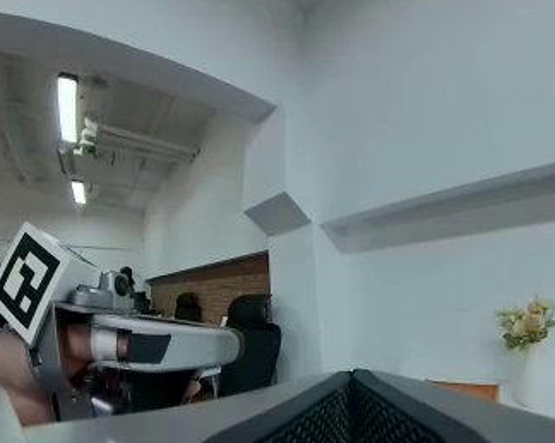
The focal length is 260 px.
Operator: How much is the distance from the spot at pixel (518, 165) to the spot at pixel (415, 339)?
(a) 45cm
(b) 80cm
Robot: b
Operator: How much is the distance from the spot at pixel (398, 428) to the spot at pixel (370, 344)?
(a) 386cm
(b) 688cm
(c) 122cm
(d) 217cm
Robot: c
Operator: How much is the distance from the spot at pixel (319, 35) to the spot at pixel (197, 96)?
(a) 140cm
(b) 349cm
(c) 89cm
(d) 221cm
Robot: c
